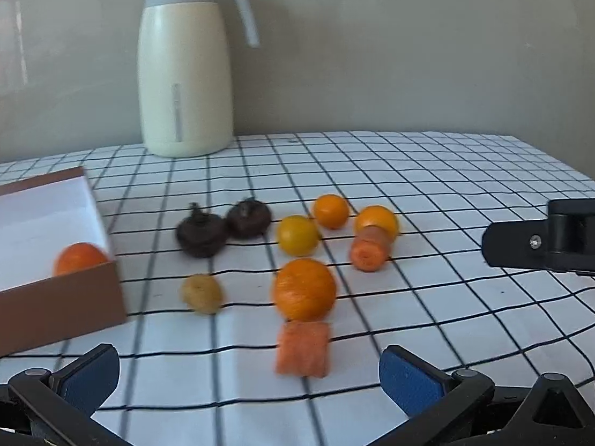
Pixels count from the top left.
Input: In standard pixel coordinates, does the small yellowish-brown fruit at pixel [202, 293] have a larger x-coordinate than the yellow-orange fruit at pixel [297, 236]?
Output: no
Input: Suppose the picture is mirrored top-to-bottom. Is the yellow-orange fruit at pixel [297, 236] then to the right or left of the small yellowish-brown fruit at pixel [202, 293]?
Output: right
Input: Would sliding the cream thermos jug at pixel [186, 69] rightward in the image start closing the horizontal gap to the cut carrot chunk at pixel [303, 349]?
Output: yes
Input: If the gripper always grabs whichever remaining object is closest to the camera, would it grab the cream thermos jug at pixel [186, 69] earlier than the small yellowish-brown fruit at pixel [202, 293]?
Output: no
Input: Would a stick that only spans the distance from the camera to the cream thermos jug at pixel [186, 69] be long enough to touch the cut carrot chunk at pixel [303, 349] from the camera?
Output: yes
